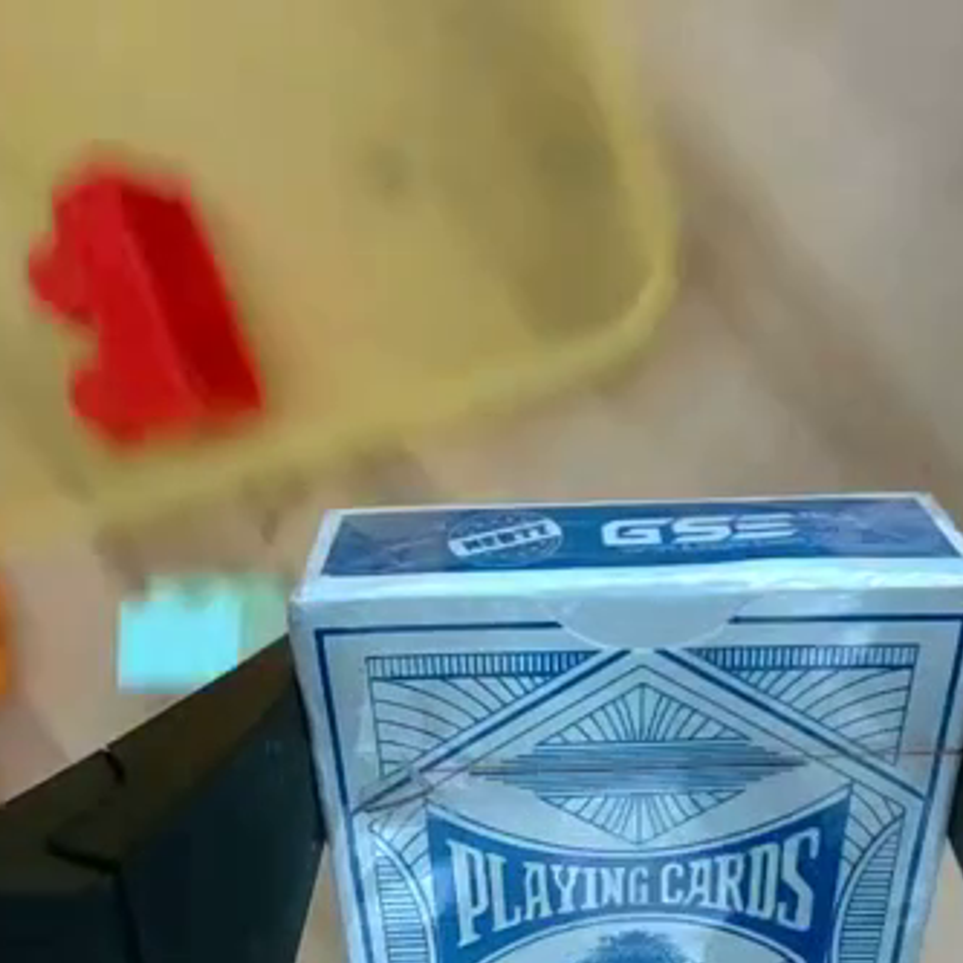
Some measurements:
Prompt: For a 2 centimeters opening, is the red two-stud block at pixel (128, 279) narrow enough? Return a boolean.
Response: false

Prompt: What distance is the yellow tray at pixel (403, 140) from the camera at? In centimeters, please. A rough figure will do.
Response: 25 centimeters

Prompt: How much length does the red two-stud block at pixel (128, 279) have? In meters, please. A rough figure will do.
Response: 0.07 meters

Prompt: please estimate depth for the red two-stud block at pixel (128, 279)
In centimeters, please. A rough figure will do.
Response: 23 centimeters

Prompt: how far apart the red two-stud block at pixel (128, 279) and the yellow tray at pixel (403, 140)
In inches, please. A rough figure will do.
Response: 3 inches

